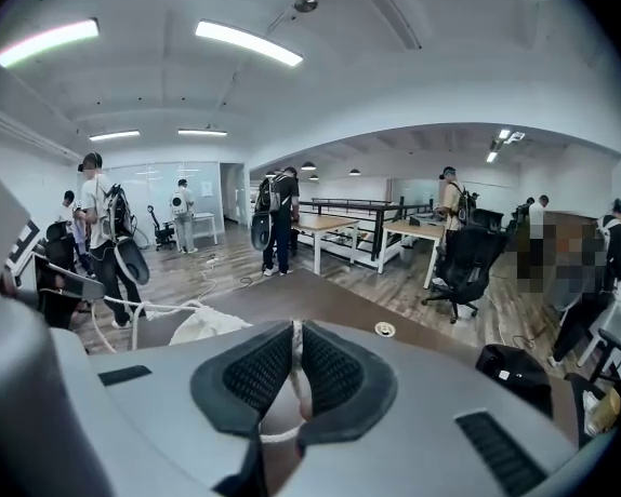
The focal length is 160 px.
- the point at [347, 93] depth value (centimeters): 205
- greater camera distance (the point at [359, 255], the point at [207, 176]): point at [207, 176]
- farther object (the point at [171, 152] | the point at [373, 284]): point at [171, 152]
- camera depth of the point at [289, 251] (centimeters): 333
